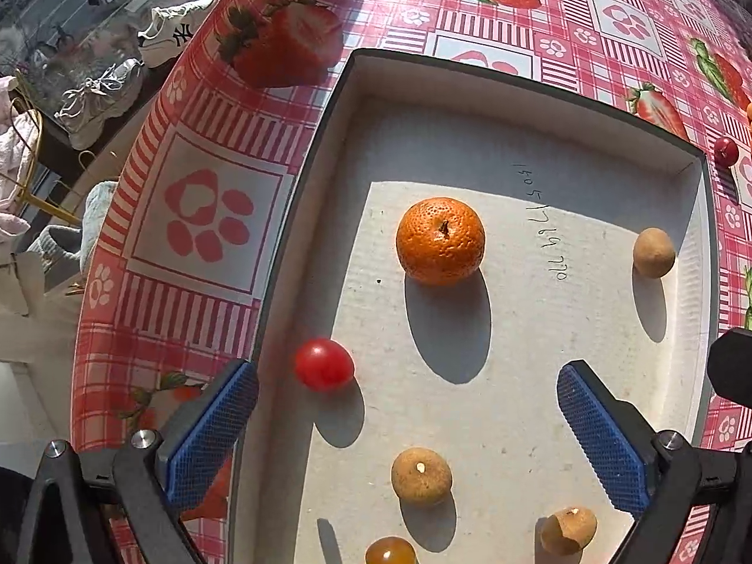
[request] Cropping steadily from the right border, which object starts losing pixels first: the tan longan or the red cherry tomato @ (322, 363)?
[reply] the tan longan
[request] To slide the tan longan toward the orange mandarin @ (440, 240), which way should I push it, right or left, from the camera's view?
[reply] left
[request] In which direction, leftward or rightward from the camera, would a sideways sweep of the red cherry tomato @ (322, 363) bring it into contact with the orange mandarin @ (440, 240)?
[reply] rightward
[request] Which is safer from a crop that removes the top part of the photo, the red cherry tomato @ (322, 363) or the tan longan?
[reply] the red cherry tomato
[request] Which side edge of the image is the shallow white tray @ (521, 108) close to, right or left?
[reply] right
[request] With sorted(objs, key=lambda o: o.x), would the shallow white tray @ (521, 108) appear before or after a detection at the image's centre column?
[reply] after
